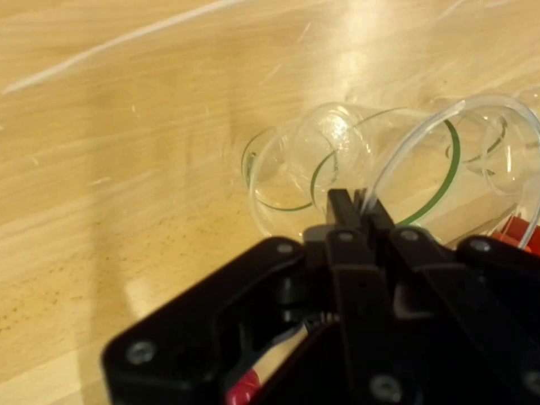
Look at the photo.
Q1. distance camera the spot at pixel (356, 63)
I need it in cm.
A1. 38.3 cm.

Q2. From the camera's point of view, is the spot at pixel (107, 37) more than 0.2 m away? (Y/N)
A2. Y.

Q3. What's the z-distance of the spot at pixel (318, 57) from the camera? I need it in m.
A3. 0.367 m.

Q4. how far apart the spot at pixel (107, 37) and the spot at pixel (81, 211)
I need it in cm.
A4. 13.5 cm.

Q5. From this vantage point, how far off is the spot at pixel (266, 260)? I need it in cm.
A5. 11.3 cm.

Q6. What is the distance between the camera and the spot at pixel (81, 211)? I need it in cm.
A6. 33.7 cm.

